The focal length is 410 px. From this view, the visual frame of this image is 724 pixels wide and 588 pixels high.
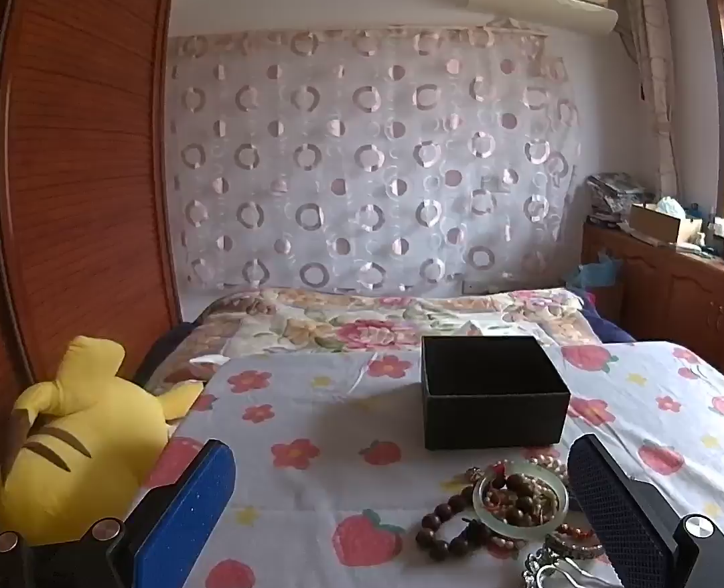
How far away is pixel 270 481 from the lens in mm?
312

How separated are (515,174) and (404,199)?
634 mm

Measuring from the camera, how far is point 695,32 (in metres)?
1.312

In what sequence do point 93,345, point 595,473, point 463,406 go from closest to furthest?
1. point 595,473
2. point 463,406
3. point 93,345

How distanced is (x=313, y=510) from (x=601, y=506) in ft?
0.824

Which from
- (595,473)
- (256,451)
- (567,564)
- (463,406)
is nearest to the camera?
(595,473)

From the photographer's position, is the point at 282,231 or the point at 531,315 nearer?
the point at 531,315

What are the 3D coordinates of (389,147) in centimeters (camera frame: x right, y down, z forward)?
(13.3, -77.5, 208.4)

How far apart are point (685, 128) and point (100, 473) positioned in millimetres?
2694

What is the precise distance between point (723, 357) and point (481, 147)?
1590mm

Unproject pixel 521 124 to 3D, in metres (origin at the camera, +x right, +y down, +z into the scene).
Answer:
(0.854, -0.952, 2.024)

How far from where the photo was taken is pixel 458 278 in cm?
229.8

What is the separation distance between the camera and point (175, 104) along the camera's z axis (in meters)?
1.972

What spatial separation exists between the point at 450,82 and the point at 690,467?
215.1 centimetres

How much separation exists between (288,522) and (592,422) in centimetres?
30.4

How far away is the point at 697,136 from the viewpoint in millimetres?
1532

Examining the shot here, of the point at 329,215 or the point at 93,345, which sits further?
the point at 329,215

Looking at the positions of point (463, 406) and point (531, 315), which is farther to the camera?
point (531, 315)

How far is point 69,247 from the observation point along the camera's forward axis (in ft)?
2.487

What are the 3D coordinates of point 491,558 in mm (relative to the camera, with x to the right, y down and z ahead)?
(83, 176, 224)

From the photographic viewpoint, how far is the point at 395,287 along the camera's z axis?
90.81 inches

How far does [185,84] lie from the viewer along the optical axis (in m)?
1.943

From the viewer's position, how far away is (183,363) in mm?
944
